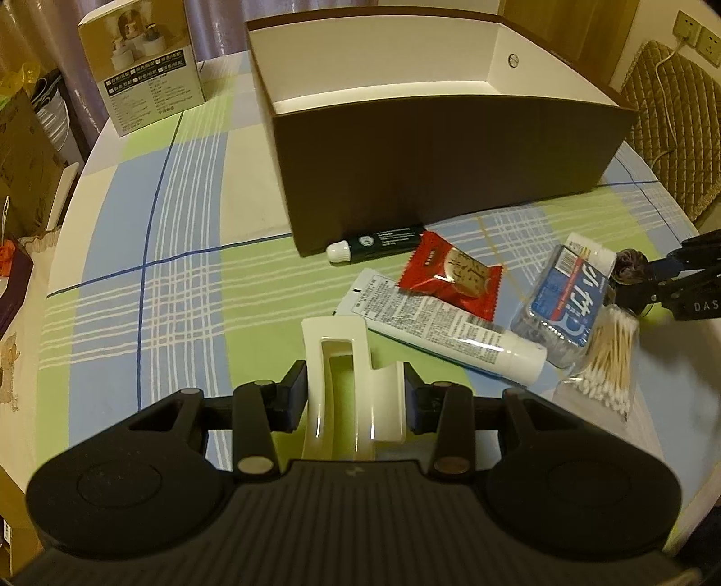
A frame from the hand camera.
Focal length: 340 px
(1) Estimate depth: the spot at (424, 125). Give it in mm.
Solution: 178 mm.
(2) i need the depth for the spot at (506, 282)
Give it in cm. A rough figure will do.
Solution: 24 cm, roughly.
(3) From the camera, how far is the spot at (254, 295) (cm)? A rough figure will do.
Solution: Approximately 23 cm.
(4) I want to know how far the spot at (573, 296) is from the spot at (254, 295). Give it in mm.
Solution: My estimate is 227 mm.
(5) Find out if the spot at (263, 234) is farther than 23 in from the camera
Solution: No
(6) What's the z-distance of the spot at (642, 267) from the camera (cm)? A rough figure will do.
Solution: 21 cm or so.
